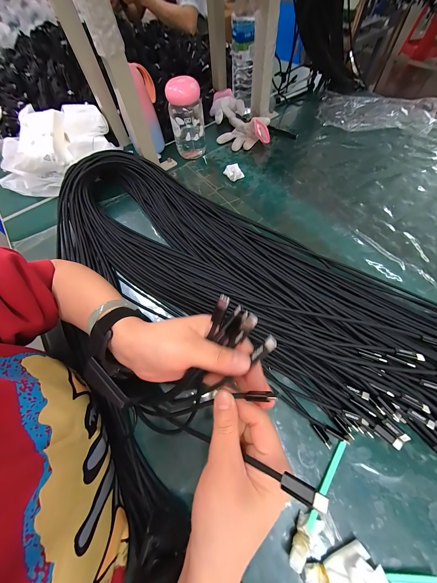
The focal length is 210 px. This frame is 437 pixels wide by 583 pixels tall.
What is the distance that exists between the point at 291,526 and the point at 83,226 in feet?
1.68

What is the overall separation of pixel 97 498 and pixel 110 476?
20 mm

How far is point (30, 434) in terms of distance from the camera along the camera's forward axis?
6.73 inches

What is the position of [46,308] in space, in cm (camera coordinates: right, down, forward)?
(-19.8, 1.9, 24.2)

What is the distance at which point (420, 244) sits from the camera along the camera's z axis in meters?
0.36

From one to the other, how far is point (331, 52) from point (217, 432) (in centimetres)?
92.4

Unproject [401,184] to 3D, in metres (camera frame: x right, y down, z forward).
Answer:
(0.379, -0.221, 0.435)

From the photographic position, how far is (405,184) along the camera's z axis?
1.422 ft

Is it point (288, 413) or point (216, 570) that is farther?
point (288, 413)

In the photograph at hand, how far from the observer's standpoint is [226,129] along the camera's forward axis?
53.9 cm

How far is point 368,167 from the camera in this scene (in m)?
0.47

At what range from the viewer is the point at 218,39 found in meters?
0.54

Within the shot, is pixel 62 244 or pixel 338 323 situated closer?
pixel 338 323

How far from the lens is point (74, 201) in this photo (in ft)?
1.34

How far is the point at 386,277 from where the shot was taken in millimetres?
330

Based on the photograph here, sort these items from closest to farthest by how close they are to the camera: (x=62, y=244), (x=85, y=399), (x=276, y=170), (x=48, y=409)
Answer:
(x=48, y=409)
(x=85, y=399)
(x=62, y=244)
(x=276, y=170)

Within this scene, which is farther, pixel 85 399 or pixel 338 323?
pixel 338 323

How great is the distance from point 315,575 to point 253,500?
154mm

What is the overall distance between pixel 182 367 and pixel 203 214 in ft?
0.98

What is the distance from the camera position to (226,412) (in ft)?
0.53

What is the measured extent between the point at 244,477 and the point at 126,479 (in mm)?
165

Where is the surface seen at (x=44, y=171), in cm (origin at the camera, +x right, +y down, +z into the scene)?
(-38.7, -26.7, 46.6)

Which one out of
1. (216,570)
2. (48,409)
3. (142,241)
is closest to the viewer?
(216,570)
